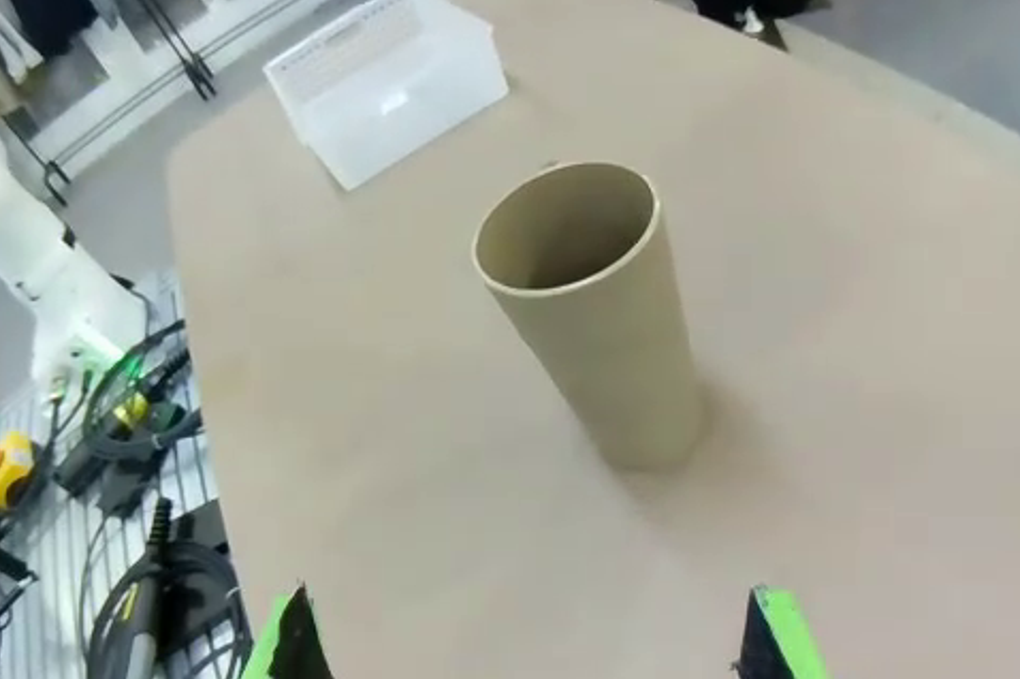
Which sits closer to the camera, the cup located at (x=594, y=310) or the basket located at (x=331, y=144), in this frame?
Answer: cup
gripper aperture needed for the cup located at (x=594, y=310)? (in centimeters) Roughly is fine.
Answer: 8
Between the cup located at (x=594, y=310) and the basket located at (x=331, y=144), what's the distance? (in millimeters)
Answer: 455
